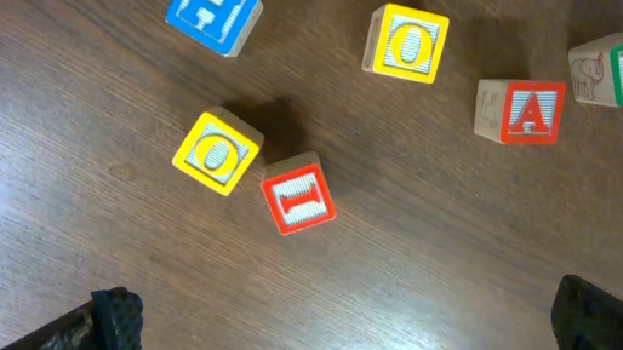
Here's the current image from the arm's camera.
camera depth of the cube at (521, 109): 18.3 centimetres
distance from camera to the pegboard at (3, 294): not visible
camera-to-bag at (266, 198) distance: can't see any bag
